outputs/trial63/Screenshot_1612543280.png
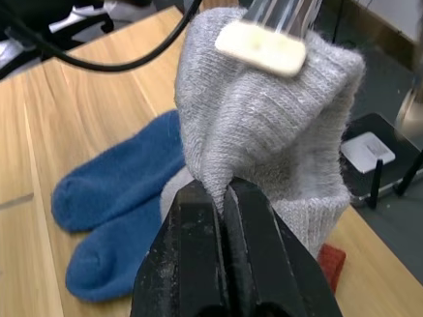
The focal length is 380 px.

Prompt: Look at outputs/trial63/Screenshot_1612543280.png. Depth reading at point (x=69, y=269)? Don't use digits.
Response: Twenty-nine centimetres.

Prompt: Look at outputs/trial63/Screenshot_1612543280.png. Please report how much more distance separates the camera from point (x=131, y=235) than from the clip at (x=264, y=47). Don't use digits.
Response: Twenty-one centimetres.

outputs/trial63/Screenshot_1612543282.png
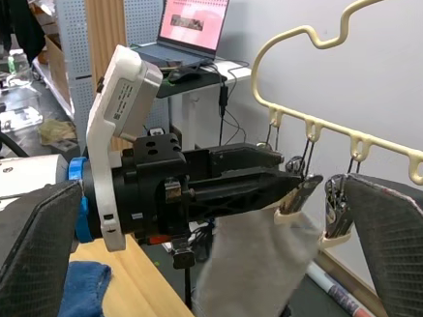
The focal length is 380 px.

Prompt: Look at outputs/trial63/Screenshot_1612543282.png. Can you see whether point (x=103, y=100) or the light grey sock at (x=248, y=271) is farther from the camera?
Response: The light grey sock at (x=248, y=271).

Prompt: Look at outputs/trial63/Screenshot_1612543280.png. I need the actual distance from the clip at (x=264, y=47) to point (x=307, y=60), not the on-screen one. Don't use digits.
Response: One centimetre.

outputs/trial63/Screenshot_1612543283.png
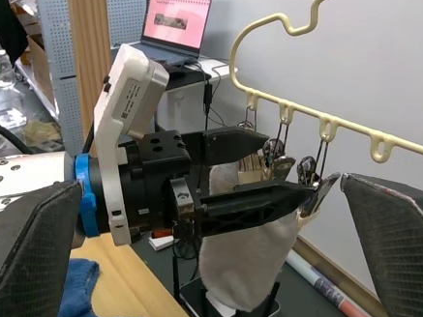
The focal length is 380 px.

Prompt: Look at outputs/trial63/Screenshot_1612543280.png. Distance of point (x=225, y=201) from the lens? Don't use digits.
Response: Eight centimetres.

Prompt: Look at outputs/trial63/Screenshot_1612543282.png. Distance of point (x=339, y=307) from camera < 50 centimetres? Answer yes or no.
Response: No.

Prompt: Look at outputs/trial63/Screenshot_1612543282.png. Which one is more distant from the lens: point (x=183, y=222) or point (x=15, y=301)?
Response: Point (x=183, y=222).

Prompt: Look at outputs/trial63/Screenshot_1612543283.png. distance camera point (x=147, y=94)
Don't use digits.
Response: Twenty centimetres.

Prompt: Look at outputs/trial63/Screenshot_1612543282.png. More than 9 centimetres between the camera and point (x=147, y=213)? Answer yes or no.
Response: Yes.

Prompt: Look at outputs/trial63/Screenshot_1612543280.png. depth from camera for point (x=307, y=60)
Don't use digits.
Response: Nine centimetres.

